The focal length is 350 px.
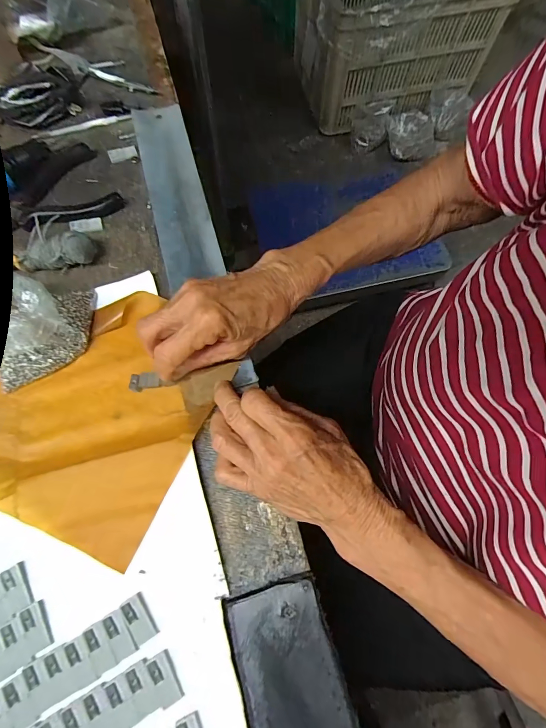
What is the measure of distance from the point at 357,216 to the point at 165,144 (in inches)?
9.11

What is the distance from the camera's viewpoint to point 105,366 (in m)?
0.293

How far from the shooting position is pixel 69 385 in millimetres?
287

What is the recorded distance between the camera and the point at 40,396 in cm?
28.4

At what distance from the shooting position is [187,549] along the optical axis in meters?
0.240

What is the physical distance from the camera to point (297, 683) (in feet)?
0.692

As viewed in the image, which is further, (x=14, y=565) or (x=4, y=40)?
(x=4, y=40)

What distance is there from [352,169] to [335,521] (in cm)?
140.5

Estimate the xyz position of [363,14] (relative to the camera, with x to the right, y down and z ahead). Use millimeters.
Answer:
(260, -1009, 1022)

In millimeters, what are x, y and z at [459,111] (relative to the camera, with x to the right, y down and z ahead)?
(660, -895, 1254)

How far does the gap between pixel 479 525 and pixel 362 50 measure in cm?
140.3

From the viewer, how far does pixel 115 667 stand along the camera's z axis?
0.719ft

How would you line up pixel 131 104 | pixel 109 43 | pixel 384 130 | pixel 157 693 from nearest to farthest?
1. pixel 157 693
2. pixel 131 104
3. pixel 109 43
4. pixel 384 130

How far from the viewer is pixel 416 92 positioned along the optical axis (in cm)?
126.7

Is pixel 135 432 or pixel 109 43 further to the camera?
pixel 109 43

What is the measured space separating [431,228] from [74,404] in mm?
338

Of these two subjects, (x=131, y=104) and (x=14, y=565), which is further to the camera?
(x=131, y=104)

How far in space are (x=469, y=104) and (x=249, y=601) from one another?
5.359ft

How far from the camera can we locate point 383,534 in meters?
0.225

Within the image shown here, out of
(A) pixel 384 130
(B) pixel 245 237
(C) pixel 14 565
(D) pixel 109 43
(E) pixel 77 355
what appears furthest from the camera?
(A) pixel 384 130

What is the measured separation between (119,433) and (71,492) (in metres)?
0.049

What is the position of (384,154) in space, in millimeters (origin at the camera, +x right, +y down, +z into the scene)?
(406, -762, 1289)

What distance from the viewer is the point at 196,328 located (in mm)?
226
